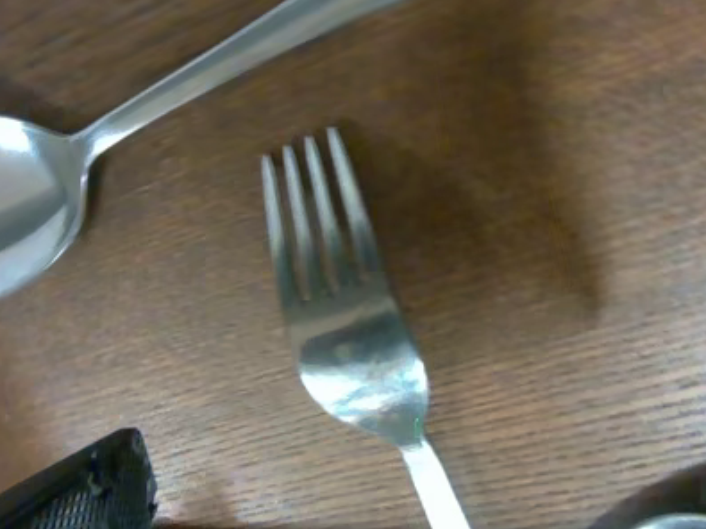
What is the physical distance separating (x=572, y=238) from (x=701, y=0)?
0.051 m

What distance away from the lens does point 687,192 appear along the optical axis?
0.108m

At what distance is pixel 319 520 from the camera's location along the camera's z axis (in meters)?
0.156

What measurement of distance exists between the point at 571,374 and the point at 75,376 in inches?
5.03

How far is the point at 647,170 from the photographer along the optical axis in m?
0.109

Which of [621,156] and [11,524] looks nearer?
[11,524]

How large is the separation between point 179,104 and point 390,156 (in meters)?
0.050

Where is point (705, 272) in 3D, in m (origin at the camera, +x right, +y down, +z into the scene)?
(0.072, 0.002, 0.111)

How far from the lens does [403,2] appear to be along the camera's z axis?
115mm

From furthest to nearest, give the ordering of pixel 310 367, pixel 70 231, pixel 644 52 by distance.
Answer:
pixel 70 231 > pixel 310 367 > pixel 644 52

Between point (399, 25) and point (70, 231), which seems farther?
point (70, 231)

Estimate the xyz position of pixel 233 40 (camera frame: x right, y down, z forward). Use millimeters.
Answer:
(-25, -48, 127)

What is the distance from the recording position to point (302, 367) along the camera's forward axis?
0.408 ft

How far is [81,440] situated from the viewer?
171 millimetres

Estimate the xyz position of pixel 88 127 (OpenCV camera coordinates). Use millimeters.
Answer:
(-60, -32, 142)

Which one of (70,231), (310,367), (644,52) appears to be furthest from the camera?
(70,231)

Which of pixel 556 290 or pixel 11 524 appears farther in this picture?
pixel 556 290

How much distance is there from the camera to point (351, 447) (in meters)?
0.147

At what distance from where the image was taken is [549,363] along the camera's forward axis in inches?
4.96

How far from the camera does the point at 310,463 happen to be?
151 millimetres

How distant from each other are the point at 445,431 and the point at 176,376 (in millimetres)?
70

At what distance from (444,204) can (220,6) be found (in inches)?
2.50

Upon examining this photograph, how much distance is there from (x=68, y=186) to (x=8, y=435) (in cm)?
8.1
